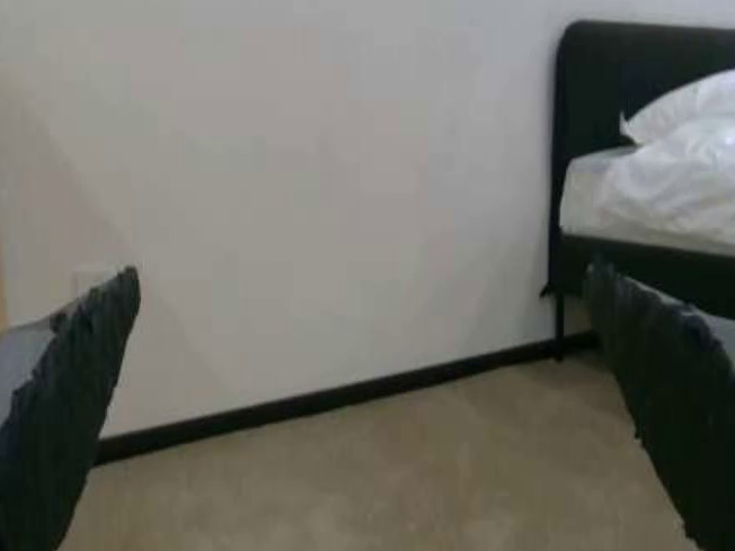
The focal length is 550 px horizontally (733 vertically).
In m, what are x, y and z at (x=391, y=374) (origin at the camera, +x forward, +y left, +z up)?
(1.689, -0.072, -0.229)

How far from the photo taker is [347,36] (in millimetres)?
1531

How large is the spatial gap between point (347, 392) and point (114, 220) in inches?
29.16

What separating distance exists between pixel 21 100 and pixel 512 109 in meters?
1.404

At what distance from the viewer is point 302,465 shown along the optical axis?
4.331ft

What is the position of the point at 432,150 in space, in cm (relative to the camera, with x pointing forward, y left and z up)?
(170.0, -19.4, 28.5)

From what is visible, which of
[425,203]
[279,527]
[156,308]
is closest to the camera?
[279,527]

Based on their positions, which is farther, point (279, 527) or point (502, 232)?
point (502, 232)

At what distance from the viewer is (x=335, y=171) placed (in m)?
1.558

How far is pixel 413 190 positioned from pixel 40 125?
1010 millimetres

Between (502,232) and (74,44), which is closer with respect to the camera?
(74,44)

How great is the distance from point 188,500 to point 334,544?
36.0cm

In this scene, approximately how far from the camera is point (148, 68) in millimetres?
1302

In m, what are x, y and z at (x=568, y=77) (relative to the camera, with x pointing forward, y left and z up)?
(1.856, -0.651, 0.484)

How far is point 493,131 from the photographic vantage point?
179.7 centimetres

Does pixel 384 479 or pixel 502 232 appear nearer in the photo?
pixel 384 479

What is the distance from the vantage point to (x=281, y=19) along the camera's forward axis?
1440mm

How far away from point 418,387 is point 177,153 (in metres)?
0.892

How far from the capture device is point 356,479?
1267 millimetres

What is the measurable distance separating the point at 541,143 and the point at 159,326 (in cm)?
130.2

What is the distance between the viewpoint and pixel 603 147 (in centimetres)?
193.3

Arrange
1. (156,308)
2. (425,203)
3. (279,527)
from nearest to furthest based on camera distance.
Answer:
1. (279,527)
2. (156,308)
3. (425,203)

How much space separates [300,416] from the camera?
156.1cm
